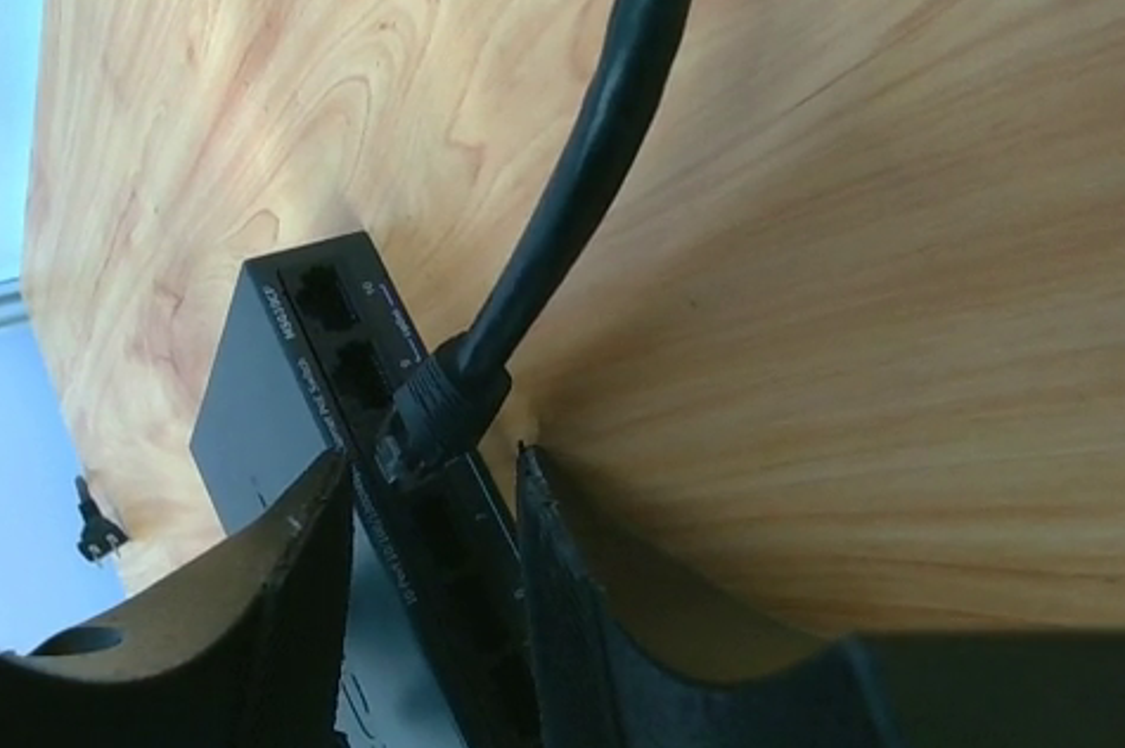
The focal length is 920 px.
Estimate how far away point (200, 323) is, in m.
0.298
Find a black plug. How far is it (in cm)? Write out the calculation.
Location: (446, 410)
Edges: (403, 382), (470, 449)
Size in pixels = √((470 − 403)² + (449 − 382)²) = 95 px
Actual size ≈ 1.4 cm
Depth = focal length × actual size / size in pixels = 920 × 1.4 / 95 = 13.6 cm
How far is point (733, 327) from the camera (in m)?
0.105
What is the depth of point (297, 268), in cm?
16.7
